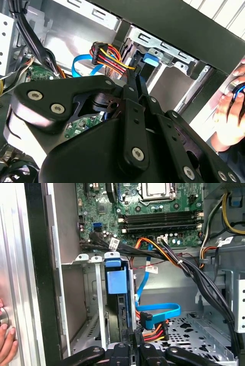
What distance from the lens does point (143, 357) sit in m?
0.097

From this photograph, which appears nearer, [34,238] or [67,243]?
[34,238]

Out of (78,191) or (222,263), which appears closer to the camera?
(222,263)

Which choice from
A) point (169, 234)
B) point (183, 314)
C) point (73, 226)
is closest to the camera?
point (73, 226)

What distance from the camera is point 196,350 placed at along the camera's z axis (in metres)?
0.207

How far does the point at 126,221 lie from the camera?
0.290 m

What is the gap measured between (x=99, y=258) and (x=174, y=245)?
7.57 inches

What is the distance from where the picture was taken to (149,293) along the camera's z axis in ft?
1.094

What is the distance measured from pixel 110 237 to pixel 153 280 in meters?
0.129

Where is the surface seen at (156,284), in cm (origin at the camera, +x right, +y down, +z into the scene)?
(7.5, 1.7, 33.1)

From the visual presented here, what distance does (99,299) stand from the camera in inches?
7.04

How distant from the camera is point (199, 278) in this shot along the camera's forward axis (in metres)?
0.224

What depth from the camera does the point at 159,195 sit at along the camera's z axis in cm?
29.0

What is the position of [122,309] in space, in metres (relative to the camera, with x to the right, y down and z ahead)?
(0.000, 0.040, 0.182)

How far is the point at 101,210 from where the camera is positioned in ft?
0.987

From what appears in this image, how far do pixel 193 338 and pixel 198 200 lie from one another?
256 millimetres

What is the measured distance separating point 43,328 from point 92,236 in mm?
165

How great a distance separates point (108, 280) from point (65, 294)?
9.2 centimetres

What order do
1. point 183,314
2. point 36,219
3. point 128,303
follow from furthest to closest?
1. point 183,314
2. point 128,303
3. point 36,219

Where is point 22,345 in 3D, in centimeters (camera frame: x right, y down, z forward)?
(-23.7, 16.4, 35.7)

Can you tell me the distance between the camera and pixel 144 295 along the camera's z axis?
1.097 ft

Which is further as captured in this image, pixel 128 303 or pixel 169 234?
pixel 169 234

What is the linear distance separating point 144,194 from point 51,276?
0.239 metres
